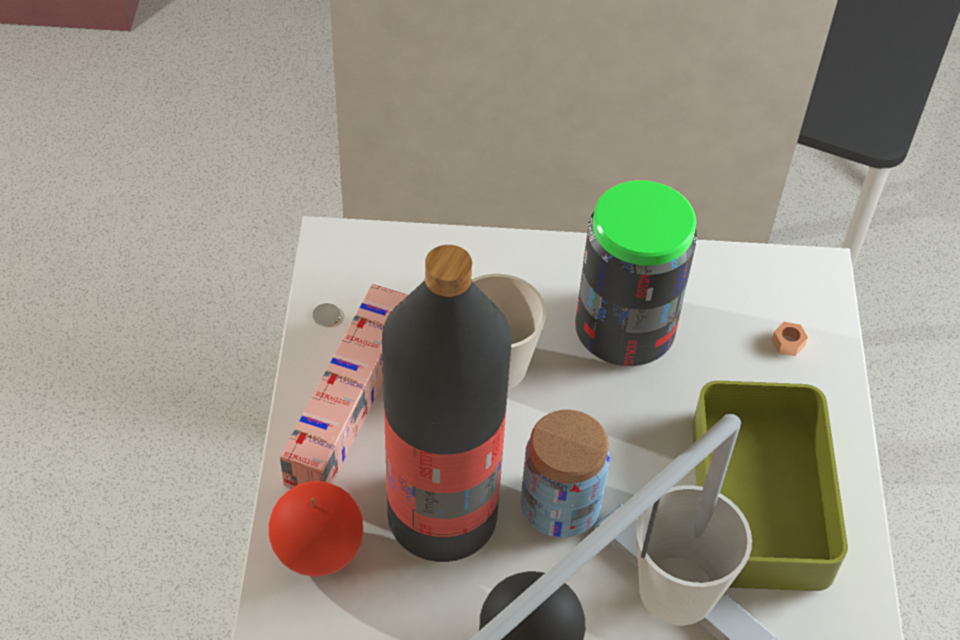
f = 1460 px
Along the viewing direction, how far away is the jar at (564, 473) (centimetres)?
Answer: In camera coordinates, the jar at (564, 473) has a depth of 108.7 centimetres.
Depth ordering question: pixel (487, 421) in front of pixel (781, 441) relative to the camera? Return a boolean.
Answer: True
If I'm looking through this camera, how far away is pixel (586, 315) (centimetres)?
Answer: The distance between the lens and pixel (586, 315) is 124.1 centimetres.
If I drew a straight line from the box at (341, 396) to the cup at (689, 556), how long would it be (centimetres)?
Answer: The Euclidean distance from the box at (341, 396) to the cup at (689, 556) measures 30.8 centimetres.
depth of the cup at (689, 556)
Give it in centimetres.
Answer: Along the camera's viewing axis, the cup at (689, 556) is 108.2 centimetres out.
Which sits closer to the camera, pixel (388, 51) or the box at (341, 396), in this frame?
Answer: Weighing pixel (388, 51) against the box at (341, 396) for camera distance, the nearer is the box at (341, 396).
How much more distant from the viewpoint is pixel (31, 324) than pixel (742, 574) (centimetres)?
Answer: The additional distance from the camera to pixel (31, 324), beyond pixel (742, 574), is 128.7 centimetres.
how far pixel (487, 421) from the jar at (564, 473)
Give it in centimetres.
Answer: The estimated distance from the jar at (564, 473) to pixel (487, 421) is 10.6 centimetres.
